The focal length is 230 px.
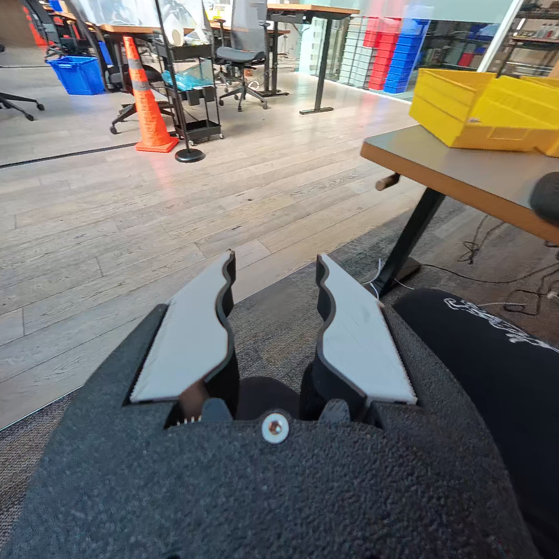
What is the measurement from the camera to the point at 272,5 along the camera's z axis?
2.704 meters

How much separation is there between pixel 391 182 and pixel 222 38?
13.200 feet

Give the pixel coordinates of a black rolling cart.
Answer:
(193, 90)

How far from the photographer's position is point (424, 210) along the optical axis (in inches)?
31.93

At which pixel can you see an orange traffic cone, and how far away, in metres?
(146, 100), 1.878 metres

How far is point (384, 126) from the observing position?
2.919m

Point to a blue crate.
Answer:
[77,74]

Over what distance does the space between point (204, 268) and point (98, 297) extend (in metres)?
0.463

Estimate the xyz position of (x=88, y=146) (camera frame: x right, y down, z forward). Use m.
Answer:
(-1.727, -1.204, 2.116)

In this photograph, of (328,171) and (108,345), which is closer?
(108,345)

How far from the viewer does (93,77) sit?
3.246 m

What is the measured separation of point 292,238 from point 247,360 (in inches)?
29.81

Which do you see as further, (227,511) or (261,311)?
(261,311)

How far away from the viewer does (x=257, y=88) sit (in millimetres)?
3849

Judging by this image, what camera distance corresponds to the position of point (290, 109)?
3260 mm

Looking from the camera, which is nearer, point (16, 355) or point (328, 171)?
point (16, 355)

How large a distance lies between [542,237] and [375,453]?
50.7 cm

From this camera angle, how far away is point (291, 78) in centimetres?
488.9

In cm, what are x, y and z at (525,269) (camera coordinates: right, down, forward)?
(135.9, -5.4, 129.5)

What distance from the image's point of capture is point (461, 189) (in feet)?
1.380
